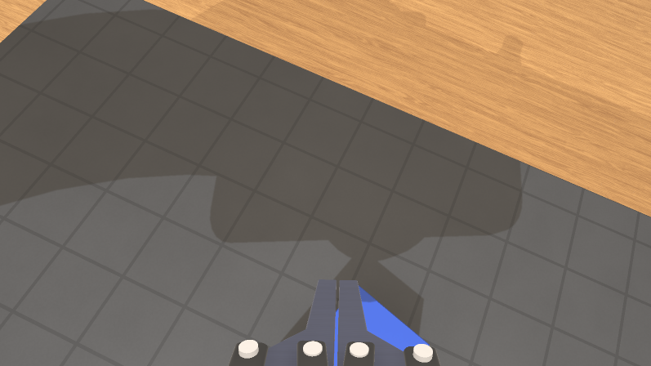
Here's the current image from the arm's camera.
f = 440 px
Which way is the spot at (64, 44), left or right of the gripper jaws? left
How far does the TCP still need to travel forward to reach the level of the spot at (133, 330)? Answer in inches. 1.2 in
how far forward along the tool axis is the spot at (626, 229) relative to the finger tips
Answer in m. 0.083 m
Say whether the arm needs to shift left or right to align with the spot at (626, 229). right
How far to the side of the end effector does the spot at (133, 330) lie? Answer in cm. left 8.5 cm
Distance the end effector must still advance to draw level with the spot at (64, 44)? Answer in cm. 13.2 cm
